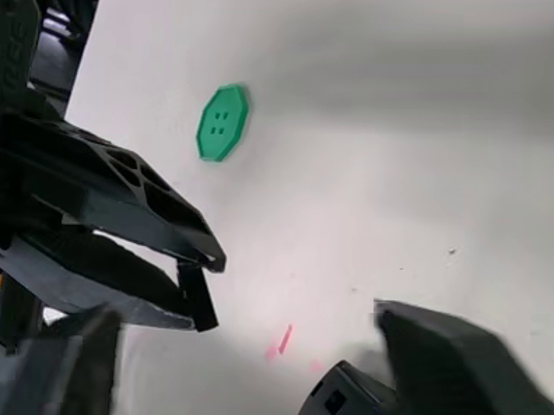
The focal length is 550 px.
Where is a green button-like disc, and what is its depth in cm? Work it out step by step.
Location: (221, 123)
Endpoints: (211, 161), (233, 84)
Size in pixels = sqrt((233 - 211)^2 + (161 - 84)^2) = 80 px
Physical size: about 4.6 cm
Distance = focal length * physical size / size in pixels = 550 * 4.6 / 80 = 31.6 cm
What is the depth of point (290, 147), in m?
0.275
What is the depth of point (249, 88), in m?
0.318
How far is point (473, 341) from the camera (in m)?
0.075
